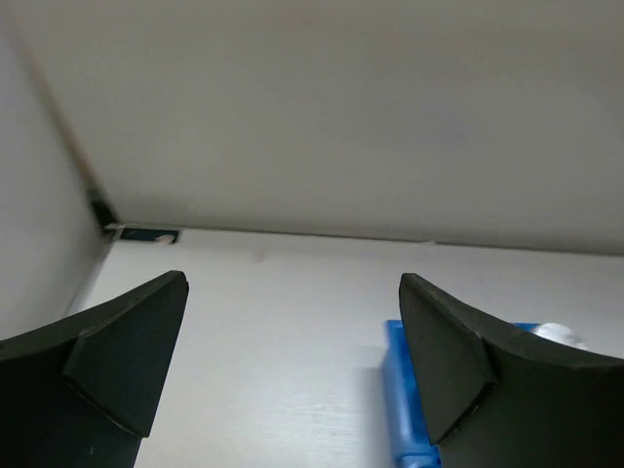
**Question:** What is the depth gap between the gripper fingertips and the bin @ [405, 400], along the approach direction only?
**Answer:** Around 1.7 inches forward.

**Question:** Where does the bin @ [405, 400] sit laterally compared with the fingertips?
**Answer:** 4.5 inches to the right to line up with the bin @ [405, 400].

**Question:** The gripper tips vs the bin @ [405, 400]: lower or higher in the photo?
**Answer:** In the photo, the gripper tips appear higher than the bin @ [405, 400].

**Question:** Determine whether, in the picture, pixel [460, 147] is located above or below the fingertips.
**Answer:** In the picture, pixel [460, 147] is above the fingertips.

